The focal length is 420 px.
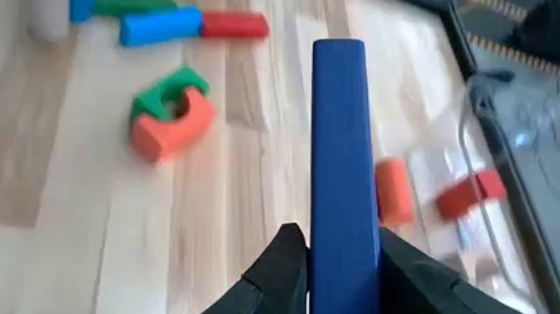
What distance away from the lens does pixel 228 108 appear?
1.302 feet

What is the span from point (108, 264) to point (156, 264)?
0.103 feet

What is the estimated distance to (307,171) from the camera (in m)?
0.396

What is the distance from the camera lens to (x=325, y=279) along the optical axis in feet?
0.284

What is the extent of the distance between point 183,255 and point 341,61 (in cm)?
23.4

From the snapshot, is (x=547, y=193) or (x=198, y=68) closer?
(x=198, y=68)

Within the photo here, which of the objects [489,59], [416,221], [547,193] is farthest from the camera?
[489,59]

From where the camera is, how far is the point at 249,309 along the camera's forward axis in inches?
2.47

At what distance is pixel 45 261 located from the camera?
271mm

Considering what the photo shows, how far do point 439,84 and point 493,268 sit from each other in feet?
0.896

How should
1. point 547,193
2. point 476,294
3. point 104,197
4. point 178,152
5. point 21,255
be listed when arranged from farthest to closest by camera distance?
point 547,193 → point 178,152 → point 104,197 → point 21,255 → point 476,294

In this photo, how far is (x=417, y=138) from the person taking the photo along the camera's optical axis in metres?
0.492

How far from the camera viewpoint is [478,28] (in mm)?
2609

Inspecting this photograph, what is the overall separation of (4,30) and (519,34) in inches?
122.47

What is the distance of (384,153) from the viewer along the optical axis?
453 millimetres

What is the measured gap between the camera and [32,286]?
261 millimetres

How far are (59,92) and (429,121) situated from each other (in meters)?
0.403

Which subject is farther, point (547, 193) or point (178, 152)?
point (547, 193)

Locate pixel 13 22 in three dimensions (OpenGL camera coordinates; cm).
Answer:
(-21.6, 10.9, -35.0)

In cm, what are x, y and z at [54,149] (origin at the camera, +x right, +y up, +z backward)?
(-16.4, 0.5, -31.0)

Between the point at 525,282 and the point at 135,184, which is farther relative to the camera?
the point at 525,282

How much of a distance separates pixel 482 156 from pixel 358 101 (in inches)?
19.02

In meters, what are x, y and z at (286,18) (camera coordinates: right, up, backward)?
(0.009, 0.164, -0.502)
